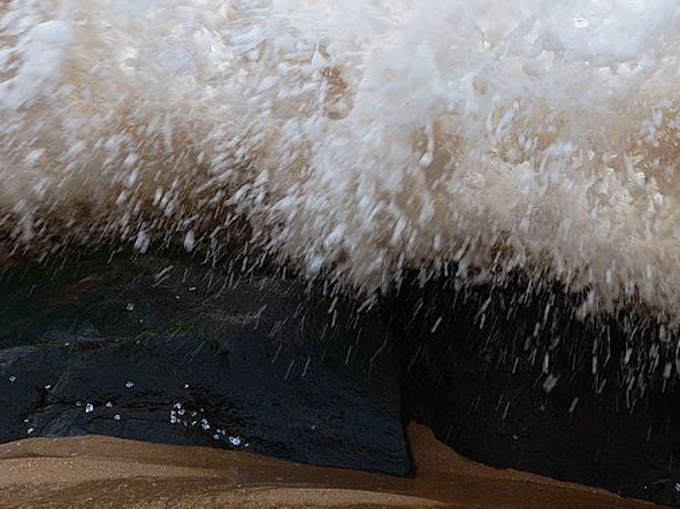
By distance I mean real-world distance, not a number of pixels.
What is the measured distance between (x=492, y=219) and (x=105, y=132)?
81 cm

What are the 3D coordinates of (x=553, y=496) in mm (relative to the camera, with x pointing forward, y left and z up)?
(1705, -352, -400)

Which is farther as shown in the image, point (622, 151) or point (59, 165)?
point (59, 165)

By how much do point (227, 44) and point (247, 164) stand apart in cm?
24

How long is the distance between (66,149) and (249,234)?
0.43 metres

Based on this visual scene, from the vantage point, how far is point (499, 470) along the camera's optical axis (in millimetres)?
1770

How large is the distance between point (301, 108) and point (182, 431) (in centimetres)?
66

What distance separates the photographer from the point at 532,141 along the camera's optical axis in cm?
181

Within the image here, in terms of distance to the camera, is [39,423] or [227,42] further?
[227,42]

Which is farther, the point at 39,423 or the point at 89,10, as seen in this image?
the point at 89,10

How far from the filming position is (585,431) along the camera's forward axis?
1767 millimetres

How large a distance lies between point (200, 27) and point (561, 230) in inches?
32.5

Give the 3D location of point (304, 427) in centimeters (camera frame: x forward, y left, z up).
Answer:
(174, 6, -29)

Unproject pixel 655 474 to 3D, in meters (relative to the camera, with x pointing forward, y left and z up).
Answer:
(1.73, -0.53, -0.37)

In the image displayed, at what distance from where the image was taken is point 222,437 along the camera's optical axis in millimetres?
1712

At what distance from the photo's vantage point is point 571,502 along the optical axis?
5.54 feet

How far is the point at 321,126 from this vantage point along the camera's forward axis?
1935 millimetres

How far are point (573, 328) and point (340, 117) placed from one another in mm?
578

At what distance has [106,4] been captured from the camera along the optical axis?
2.11 metres

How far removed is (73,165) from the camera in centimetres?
209

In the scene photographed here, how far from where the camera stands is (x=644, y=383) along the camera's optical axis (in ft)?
5.83
